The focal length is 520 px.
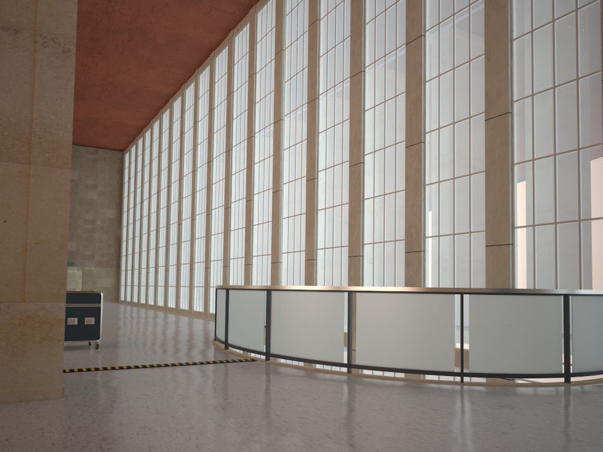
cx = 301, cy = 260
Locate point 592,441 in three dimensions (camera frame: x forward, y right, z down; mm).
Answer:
(6011, 3352, 2096)

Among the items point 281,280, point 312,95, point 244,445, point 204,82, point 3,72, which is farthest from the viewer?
point 204,82

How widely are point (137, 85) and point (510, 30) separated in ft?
109

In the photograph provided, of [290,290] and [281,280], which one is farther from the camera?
[281,280]

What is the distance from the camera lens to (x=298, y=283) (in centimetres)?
2357

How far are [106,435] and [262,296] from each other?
6.65 m

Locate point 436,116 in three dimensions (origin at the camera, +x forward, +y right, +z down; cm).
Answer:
(1634, 424, -451)

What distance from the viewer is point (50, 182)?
7.97m

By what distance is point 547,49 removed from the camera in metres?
13.0

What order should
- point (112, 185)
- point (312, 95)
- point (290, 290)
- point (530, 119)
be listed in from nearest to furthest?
point (290, 290)
point (530, 119)
point (312, 95)
point (112, 185)

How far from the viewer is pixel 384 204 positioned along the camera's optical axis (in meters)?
18.4

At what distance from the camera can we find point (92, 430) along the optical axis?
6.17 metres

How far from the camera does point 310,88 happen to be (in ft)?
75.6

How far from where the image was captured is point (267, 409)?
7.38m

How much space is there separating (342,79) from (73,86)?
1468 centimetres

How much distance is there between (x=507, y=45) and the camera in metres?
13.9

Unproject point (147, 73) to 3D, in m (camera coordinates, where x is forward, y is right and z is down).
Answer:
(38.44, -11.36, -13.75)

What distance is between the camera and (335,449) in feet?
18.3

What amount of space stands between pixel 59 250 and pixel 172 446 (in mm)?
3980

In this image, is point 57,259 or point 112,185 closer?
point 57,259

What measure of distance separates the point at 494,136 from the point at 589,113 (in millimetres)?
2562

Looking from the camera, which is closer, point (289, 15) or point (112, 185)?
point (289, 15)

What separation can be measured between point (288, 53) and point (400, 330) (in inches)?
758
